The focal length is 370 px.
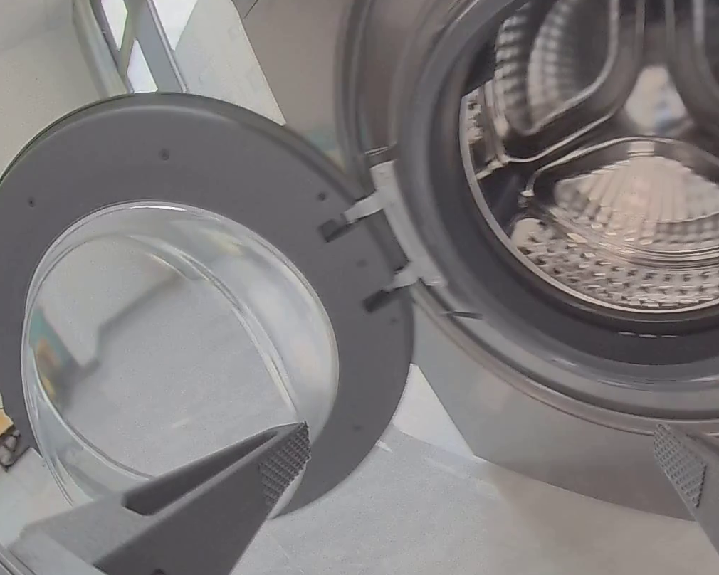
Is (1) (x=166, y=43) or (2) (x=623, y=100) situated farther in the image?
(1) (x=166, y=43)

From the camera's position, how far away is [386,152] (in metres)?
0.29

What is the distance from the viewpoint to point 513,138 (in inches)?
19.90

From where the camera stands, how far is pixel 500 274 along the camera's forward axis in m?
0.33

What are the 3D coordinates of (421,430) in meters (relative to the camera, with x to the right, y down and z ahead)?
(0.113, 0.291, 0.732)

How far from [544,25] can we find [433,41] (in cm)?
33.7

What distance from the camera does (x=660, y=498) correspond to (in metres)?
0.31

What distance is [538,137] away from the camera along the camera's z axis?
0.47m

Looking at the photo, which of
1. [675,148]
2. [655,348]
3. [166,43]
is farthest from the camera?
[166,43]

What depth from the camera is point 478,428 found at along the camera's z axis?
0.48 metres

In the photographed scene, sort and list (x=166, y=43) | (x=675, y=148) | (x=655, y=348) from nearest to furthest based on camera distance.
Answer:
1. (x=655, y=348)
2. (x=675, y=148)
3. (x=166, y=43)

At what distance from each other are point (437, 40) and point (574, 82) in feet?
1.07

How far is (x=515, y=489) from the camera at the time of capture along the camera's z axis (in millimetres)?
514

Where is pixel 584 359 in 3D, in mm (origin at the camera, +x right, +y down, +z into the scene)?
(181, 65, 267)

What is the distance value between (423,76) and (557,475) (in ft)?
1.64

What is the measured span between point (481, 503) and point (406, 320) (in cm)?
39.4

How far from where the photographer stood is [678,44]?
0.796 feet

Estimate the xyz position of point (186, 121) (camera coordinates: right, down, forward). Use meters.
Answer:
(-0.132, -0.116, 0.256)

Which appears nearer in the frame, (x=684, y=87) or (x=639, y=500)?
(x=684, y=87)

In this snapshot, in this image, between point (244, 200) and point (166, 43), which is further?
point (166, 43)

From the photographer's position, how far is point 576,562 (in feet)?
1.23

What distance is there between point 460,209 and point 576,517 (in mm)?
464

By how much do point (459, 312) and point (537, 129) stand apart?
1.114 feet
